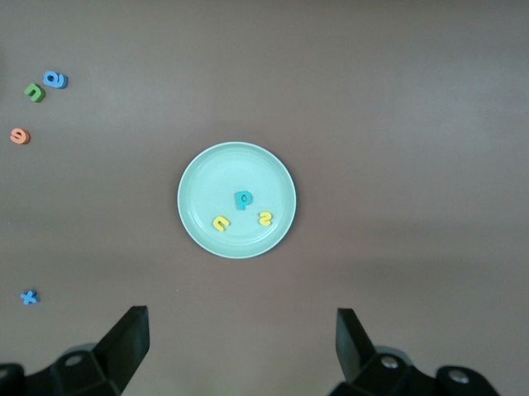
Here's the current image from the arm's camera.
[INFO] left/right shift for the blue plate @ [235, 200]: 0.038 m left
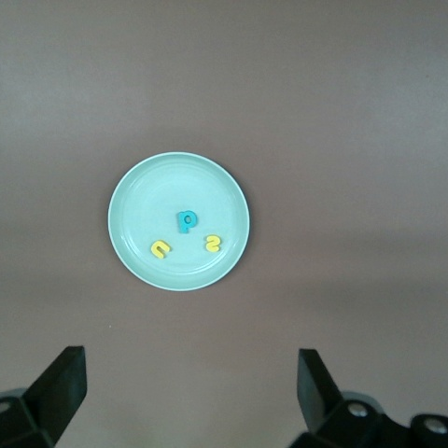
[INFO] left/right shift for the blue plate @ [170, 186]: 0.055 m left
